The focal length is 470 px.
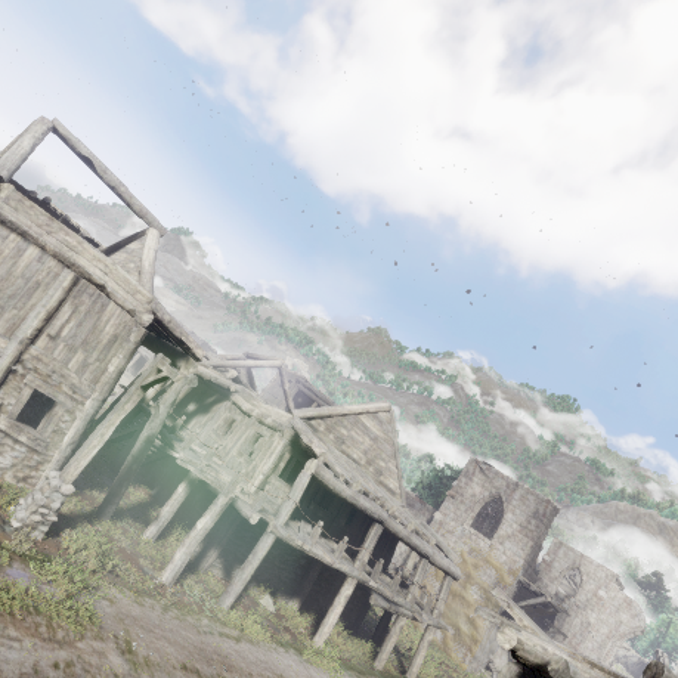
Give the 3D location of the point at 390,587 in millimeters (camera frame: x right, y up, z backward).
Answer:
(2039, -10058, -19829)

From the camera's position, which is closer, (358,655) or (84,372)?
(84,372)

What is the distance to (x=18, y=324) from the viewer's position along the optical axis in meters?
11.2

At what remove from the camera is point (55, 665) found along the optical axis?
288 inches

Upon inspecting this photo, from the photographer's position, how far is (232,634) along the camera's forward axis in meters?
12.7

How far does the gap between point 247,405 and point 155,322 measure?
23.8 ft

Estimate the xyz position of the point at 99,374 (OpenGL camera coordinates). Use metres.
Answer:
(-6.60, -0.97, -12.67)

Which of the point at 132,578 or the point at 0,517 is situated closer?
the point at 0,517

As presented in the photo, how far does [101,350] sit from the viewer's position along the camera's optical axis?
41.0 ft

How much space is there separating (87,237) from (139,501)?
34.2 ft

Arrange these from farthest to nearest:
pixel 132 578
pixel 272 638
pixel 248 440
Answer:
pixel 248 440 → pixel 272 638 → pixel 132 578

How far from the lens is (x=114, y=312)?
41.5 ft

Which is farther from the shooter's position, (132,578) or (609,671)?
(132,578)

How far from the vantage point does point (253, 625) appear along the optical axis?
13915 millimetres

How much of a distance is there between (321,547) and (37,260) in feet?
41.9

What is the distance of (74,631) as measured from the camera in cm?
829

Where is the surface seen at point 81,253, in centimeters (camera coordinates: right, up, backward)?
(-670, 223, -1183)

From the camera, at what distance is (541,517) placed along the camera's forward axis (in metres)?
31.1

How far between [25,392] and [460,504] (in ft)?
95.6

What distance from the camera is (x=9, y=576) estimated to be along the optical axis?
830cm

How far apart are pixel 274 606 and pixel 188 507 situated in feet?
15.8

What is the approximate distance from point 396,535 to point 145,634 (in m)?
11.7

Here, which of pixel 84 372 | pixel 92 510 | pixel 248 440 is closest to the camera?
pixel 84 372
